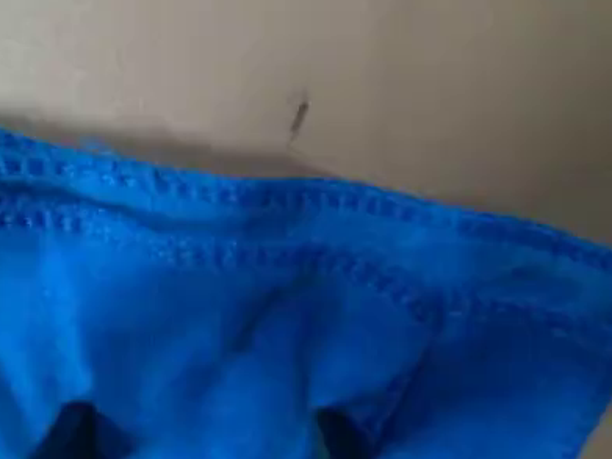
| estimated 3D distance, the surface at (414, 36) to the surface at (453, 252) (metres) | 0.046 |
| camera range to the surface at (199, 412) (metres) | 0.142 |
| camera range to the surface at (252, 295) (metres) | 0.131 |
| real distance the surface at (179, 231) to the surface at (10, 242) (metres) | 0.036 |
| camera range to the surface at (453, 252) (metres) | 0.135 |
